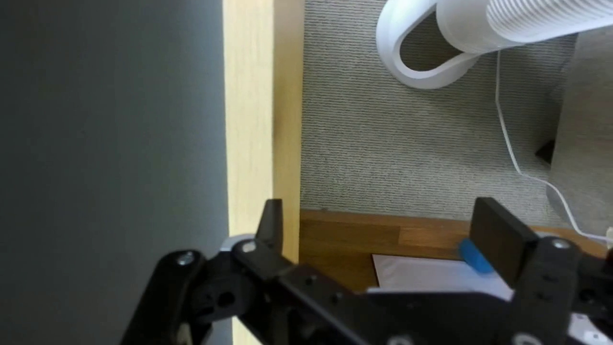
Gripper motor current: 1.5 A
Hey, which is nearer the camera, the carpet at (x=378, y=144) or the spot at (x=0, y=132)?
The spot at (x=0, y=132)

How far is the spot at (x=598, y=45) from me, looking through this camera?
63.5 centimeters

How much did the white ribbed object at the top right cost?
I can't tell its price from the photo.

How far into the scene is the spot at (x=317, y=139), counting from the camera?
89.3 centimeters

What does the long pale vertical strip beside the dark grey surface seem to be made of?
Light-coloured wood.

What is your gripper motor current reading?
It reads 1.5 A.

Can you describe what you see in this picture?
My black gripper is at the bottom of the view, with a dark grey surface and a pale strip on the left, and a grey-beige textured floor on the right with a white ribbed object and a thin white cord.

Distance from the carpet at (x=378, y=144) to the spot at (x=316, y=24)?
32.5 centimeters

